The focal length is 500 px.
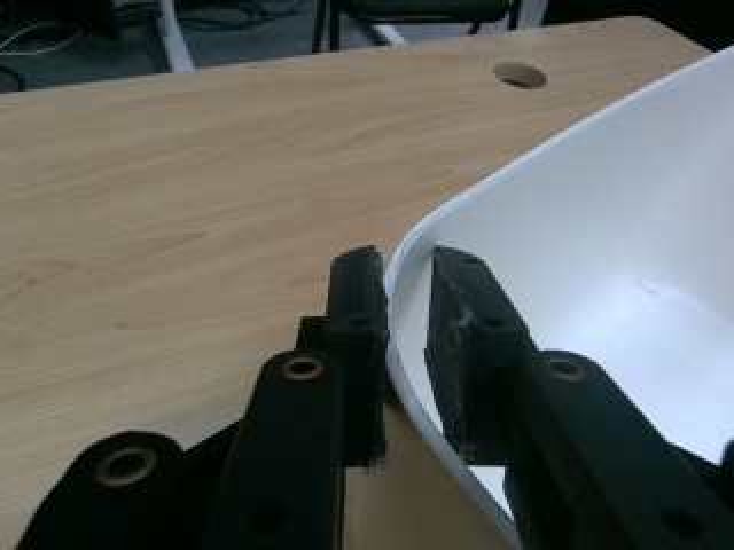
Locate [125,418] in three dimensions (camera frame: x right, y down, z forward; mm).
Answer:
(-106, 63, 216)

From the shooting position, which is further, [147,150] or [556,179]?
[147,150]

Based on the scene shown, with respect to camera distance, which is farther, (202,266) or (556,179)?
(202,266)

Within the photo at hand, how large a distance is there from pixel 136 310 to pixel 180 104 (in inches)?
7.84

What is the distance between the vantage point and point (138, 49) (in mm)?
1634

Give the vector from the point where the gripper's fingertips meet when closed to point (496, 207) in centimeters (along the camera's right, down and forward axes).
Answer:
(3.4, -2.9, 4.7)

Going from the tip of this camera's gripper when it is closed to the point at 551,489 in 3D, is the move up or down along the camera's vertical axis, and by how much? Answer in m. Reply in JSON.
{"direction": "down", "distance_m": 0.019}

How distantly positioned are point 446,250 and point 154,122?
322 millimetres

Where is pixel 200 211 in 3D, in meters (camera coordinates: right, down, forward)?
(-0.103, -0.039, 0.305)

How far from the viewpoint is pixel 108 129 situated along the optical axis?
353mm

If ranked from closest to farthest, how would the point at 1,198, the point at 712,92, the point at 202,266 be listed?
1. the point at 712,92
2. the point at 202,266
3. the point at 1,198

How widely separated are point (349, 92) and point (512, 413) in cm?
38.4

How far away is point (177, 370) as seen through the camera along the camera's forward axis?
0.234 metres

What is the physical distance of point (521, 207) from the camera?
0.562 ft

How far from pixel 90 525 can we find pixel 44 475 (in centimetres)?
18.8

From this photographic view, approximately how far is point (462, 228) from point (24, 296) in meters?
0.232

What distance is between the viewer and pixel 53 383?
0.732 feet

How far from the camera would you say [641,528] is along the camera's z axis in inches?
1.82

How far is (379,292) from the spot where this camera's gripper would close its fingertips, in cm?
2.2

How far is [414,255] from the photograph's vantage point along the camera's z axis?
0.410 feet

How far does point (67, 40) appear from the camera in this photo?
5.351 ft

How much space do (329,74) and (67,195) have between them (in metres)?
0.236

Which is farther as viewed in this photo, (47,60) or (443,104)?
(47,60)

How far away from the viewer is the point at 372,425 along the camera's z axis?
0.264ft

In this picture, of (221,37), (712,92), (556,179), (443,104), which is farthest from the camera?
(221,37)

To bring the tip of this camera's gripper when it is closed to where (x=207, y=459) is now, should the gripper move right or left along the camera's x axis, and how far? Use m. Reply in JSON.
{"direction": "left", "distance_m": 0.028}

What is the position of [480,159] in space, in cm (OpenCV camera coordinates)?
(8.4, -8.5, 36.9)
